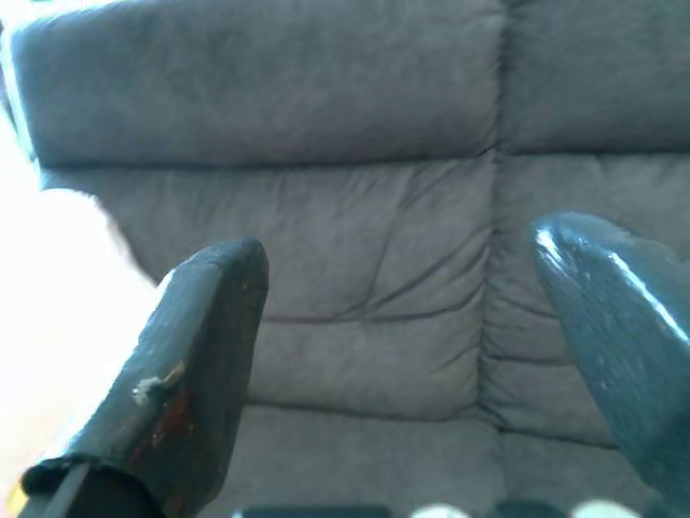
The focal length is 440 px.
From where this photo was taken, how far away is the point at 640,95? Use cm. 40.1 centimetres
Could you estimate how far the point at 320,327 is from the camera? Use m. 0.524 metres
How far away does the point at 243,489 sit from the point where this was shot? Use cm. 44.8 centimetres
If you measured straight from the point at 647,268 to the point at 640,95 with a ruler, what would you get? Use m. 0.430 metres
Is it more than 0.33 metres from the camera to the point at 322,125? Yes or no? yes
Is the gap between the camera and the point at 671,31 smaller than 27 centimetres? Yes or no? no
